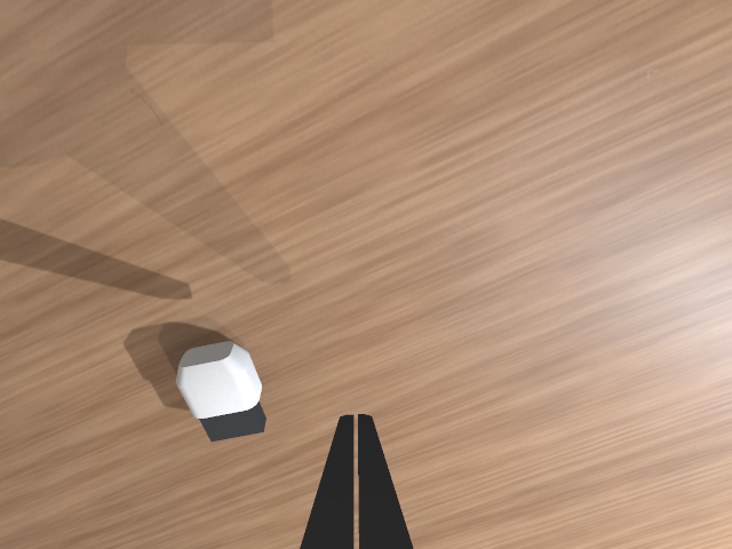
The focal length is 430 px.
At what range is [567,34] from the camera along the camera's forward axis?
114 millimetres

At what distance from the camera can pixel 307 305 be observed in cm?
14.8

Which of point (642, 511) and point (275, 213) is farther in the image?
point (642, 511)

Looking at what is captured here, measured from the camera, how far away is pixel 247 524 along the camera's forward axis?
0.665ft

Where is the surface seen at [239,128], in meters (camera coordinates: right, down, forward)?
(-0.035, -0.041, 0.120)

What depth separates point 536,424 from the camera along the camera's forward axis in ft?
0.60

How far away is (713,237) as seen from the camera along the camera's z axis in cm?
14.5

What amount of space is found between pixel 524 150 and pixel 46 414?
0.20m

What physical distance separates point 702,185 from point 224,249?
0.15 m

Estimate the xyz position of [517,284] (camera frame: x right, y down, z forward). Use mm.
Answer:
(52, 3, 149)

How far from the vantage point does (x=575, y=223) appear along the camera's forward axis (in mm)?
140

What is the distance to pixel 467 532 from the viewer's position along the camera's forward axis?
0.708 ft

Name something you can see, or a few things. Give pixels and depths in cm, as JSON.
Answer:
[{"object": "plug", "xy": [222, 390], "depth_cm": 14.5}]

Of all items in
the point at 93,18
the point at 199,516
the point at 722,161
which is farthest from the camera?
the point at 199,516

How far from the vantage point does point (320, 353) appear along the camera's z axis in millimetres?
158

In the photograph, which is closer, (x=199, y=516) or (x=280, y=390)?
(x=280, y=390)

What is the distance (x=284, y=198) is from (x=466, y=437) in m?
0.13

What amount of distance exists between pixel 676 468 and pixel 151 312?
23.8 cm
